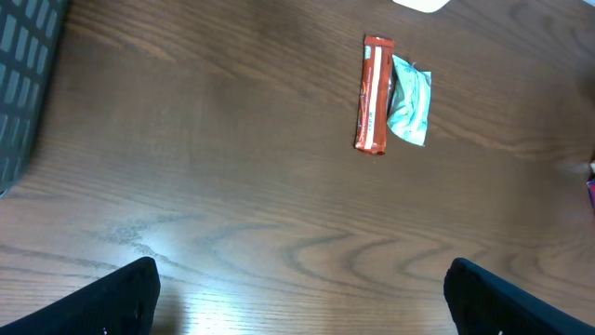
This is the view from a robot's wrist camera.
Compared with the fingertips, the pale green packet at (410, 105) sits off to the side by 7in right.
For the fingers to line up with the orange snack packet at (378, 46), the hand should shift 5in right.
The axial distance from the jaws to the pale green packet at (410, 105) is 15in.
The approach depth from the fingertips to the orange snack packet at (378, 46) is about 16in.
